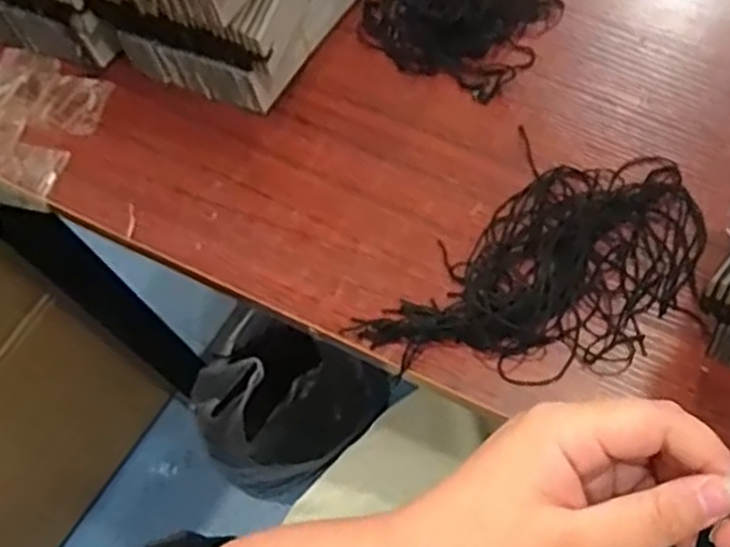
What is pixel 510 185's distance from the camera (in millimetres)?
442

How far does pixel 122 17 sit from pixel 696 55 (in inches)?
13.32

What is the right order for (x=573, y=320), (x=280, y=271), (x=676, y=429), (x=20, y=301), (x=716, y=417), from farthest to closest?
(x=20, y=301) > (x=280, y=271) > (x=573, y=320) > (x=716, y=417) > (x=676, y=429)

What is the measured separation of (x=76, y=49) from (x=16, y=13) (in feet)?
0.116

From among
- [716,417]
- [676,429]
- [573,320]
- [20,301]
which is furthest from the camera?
[20,301]

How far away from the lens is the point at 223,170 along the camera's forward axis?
48.1cm

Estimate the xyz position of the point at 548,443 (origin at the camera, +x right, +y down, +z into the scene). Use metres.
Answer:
(0.061, 0.056, 0.244)

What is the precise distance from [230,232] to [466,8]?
197 millimetres

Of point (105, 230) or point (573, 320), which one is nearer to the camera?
point (573, 320)

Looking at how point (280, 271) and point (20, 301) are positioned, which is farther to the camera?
point (20, 301)

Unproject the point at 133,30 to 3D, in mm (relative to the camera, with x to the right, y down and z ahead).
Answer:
(-123, -135, 492)

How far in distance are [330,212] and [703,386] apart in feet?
0.743

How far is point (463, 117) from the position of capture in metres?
0.471

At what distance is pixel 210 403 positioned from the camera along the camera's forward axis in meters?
0.983

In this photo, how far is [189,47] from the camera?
18.89 inches

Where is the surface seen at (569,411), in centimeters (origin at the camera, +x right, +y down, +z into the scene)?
(6.9, 4.6, 24.8)

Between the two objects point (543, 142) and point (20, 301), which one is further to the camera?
point (20, 301)

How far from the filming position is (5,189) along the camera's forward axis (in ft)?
1.656

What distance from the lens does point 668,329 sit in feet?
1.241

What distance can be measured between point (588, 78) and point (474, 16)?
80 millimetres

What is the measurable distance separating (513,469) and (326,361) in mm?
770

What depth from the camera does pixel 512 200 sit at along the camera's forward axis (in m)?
0.433

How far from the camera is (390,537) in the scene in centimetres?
25.4
